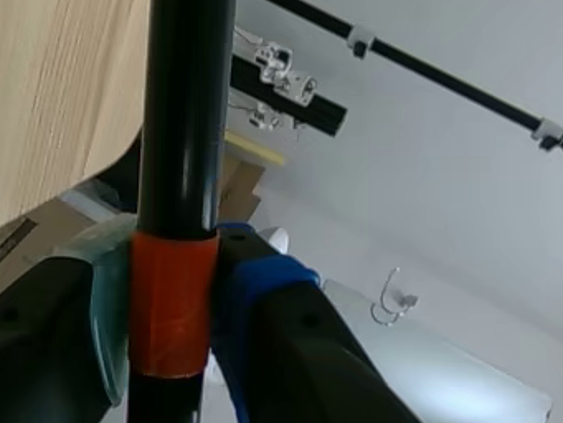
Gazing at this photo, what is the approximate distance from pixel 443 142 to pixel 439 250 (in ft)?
1.930

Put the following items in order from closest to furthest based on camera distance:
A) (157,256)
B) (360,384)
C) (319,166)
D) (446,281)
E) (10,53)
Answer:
(360,384) < (157,256) < (10,53) < (319,166) < (446,281)

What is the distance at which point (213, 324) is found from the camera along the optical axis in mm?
107

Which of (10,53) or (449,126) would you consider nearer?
(10,53)

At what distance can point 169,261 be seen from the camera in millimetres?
100

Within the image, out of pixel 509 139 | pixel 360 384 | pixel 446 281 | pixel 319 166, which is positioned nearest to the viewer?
pixel 360 384

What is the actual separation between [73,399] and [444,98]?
1727 millimetres

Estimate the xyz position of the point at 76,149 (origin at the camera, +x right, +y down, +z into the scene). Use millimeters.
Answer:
(-130, -39, 404)

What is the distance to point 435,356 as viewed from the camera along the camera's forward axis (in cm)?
240.1

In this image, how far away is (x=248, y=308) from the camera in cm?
9.7

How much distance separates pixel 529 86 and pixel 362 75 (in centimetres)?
44.5

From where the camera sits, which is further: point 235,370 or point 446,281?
point 446,281

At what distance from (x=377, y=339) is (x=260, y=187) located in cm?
74.0

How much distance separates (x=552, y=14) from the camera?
53.94 inches

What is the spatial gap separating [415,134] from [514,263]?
622mm

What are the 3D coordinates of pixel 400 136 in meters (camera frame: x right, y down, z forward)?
(0.346, -0.220, 1.933)

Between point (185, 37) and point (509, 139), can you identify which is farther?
point (509, 139)

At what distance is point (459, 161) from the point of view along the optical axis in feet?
6.239

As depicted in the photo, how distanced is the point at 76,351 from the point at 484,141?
5.915 ft

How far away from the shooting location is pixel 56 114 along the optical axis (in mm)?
360

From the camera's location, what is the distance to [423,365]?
238.5 centimetres

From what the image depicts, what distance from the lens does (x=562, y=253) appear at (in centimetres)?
201.8

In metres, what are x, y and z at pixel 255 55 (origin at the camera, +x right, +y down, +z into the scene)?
(-0.069, -0.393, 1.637)
